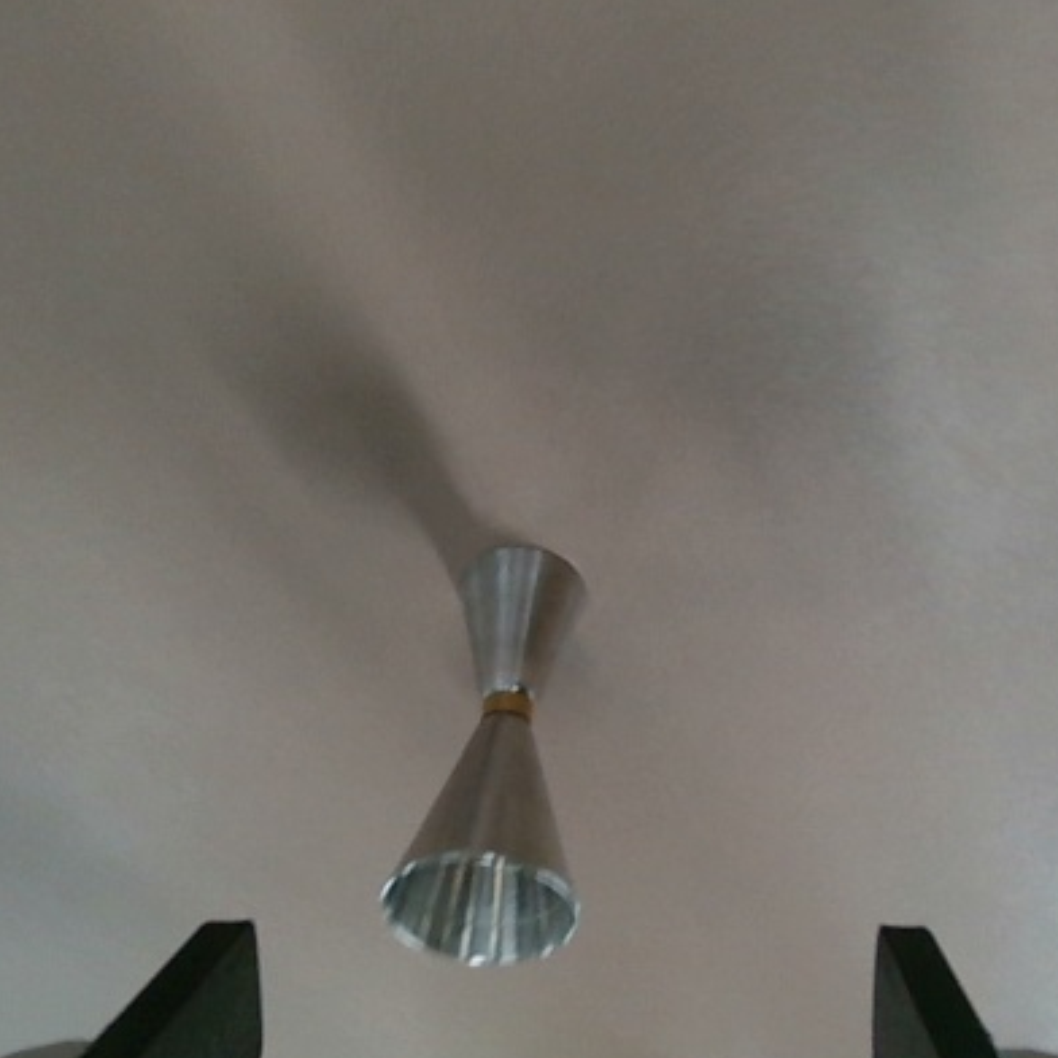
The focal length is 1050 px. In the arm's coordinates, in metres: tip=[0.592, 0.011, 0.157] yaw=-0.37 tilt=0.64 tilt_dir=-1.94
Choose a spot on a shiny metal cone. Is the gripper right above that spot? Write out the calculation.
Shiny metal cone: pixel (476, 892)
Going straight down, the gripper lands at: (588, 416)
Gap right in the picture ≈ -0.030 m
Gap up in the picture ≈ -0.075 m
Picture right, in the arm's axes = (cos(yaw), sin(yaw)) = (cos(-0.37), sin(-0.37)) = (0.932, -0.362)
Picture up, in the arm's axes = (-sin(yaw), cos(yaw)) = (0.362, 0.932)
Move = gap right × picture right + gap up × picture up = -0.030 × (0.932, -0.362) + (-0.075) × (0.362, 0.932) = (-0.055, -0.059) m
Goal = tip + move = (0.592, 0.011) + (-0.055, -0.059) = (0.537, -0.048) m
Length of the move = √((-0.055)² + (-0.059)²) = 0.081 m
Lined up (within 0.02 m)? 0.081 ≥ 0.02, so no
